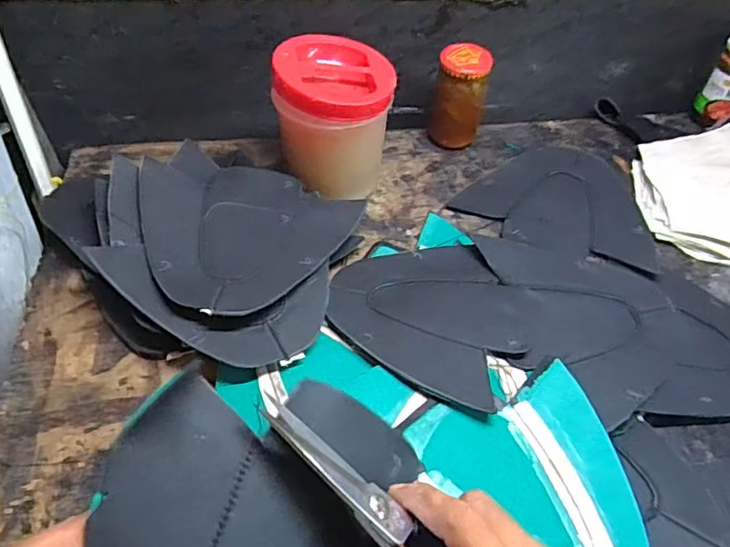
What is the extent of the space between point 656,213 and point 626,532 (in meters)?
0.387

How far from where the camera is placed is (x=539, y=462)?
391 mm

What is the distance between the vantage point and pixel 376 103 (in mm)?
538

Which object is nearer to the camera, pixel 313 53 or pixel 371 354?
pixel 371 354

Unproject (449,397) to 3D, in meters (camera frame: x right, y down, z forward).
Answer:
(0.063, 0.094, 0.414)

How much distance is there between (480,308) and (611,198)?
27.0 cm

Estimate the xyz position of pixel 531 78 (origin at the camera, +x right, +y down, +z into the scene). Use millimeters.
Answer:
(222, -259, 732)

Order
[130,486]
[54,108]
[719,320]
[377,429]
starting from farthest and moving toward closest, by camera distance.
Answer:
[54,108] > [719,320] > [377,429] > [130,486]

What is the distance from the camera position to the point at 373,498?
255mm

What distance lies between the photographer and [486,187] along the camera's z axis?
0.645m

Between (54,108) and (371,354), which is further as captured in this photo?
(54,108)

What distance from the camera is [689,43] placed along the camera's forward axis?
0.707 metres

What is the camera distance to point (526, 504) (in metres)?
0.373

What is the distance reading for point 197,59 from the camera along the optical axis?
665mm

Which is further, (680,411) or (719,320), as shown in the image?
(719,320)

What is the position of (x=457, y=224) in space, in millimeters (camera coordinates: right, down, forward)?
(103, -54, 610)

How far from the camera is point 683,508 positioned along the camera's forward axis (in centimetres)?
39.7

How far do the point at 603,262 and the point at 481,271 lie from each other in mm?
140

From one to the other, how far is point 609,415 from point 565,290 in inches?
5.33

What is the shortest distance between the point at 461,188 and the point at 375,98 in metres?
0.164

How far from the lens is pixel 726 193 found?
2.132ft

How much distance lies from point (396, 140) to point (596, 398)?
40.8 cm

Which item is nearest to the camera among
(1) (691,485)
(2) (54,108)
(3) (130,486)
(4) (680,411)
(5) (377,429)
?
(3) (130,486)
